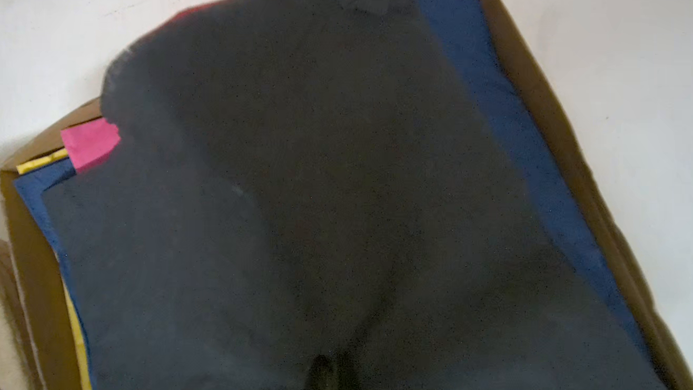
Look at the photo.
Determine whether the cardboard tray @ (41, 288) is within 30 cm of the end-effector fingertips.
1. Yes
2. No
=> 1. Yes
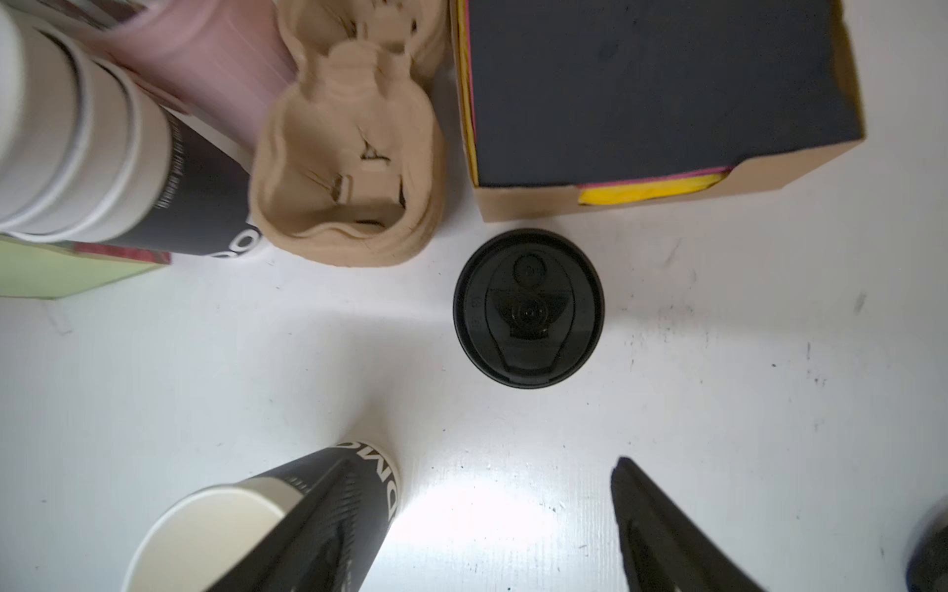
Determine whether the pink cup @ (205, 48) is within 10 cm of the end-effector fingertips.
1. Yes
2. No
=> 2. No
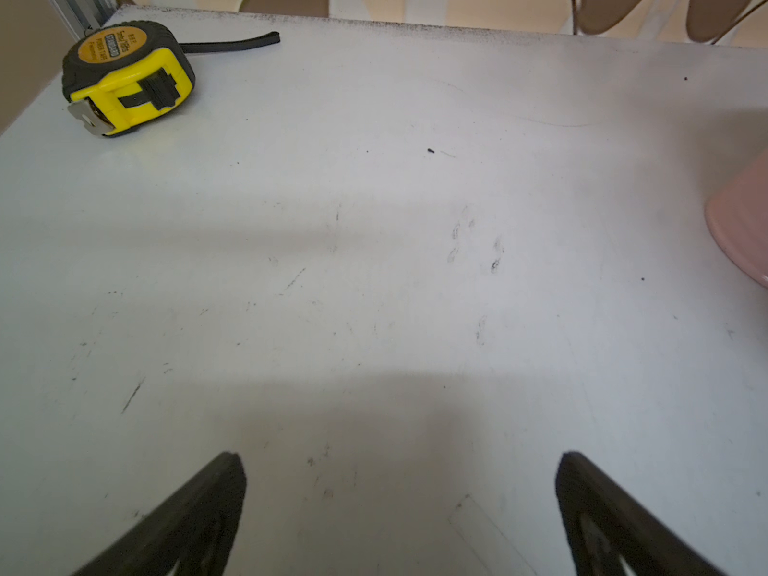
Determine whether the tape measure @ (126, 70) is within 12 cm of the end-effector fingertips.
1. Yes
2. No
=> 2. No
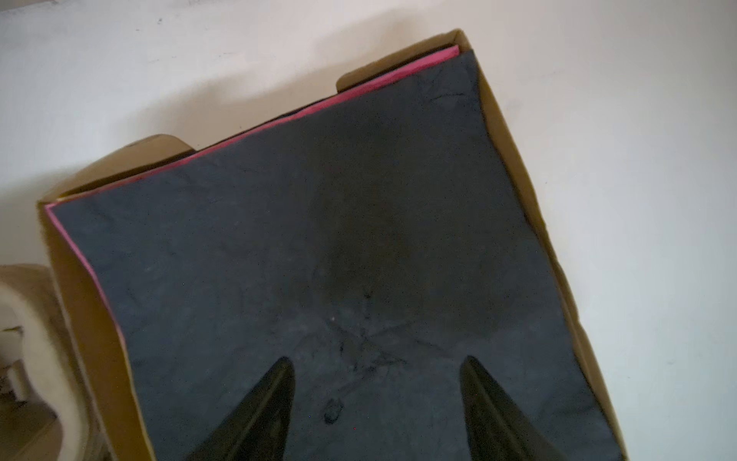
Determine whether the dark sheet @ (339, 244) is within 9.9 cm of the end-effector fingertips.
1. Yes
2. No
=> 1. Yes
